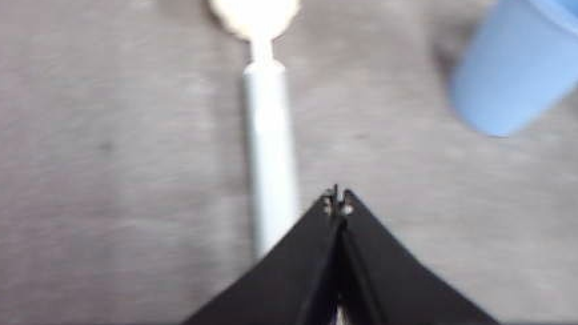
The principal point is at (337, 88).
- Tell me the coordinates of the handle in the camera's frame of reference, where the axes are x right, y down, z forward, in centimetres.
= -3.4, 4.4, 30.9
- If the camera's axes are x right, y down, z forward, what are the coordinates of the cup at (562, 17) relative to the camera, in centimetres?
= 12.5, -3.9, 33.7
